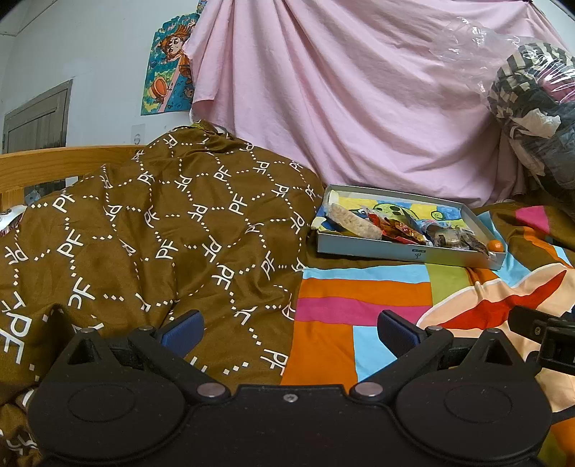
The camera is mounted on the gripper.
**Question:** How far from the camera would you say the point at [116, 75] is? In mm, please.
**Answer:** 677

**Question:** How far from the camera would you say the point at [83, 311] is? In mm, please.
**Answer:** 161

**Question:** How far from the camera would you say the point at [204, 208] is? In mm, please.
**Answer:** 394

**Question:** How far from the camera would you say the point at [364, 310] is? In mm, please.
**Answer:** 335

**Question:** How far from the camera would you say the point at [459, 91] is? In mm, please.
**Answer:** 542

**Question:** How far from the camera would you say the point at [311, 259] is? In mm, please.
**Answer:** 447

